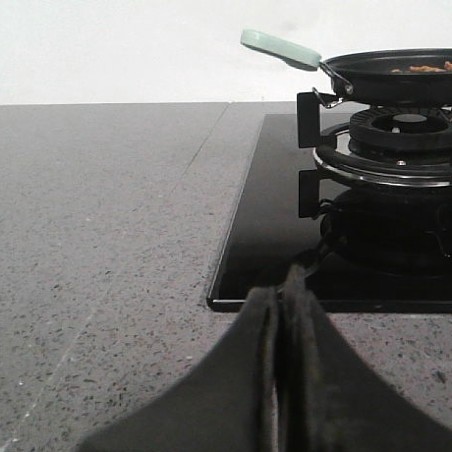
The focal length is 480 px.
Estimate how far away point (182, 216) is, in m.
0.357
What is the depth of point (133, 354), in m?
0.222
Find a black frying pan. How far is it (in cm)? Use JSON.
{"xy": [420, 75], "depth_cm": 34.1}
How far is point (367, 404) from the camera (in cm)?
6.9
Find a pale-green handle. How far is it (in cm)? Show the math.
Pixel: (279, 46)
Edges: (240, 35), (320, 64)
Apparent span = √((320 − 240)² + (64 − 35)²) = 85 px
Physical span ≈ 6.4 cm
Distance = focal length × physical span / apparent span = 480 × 6.4 / 85 = 36.1 cm
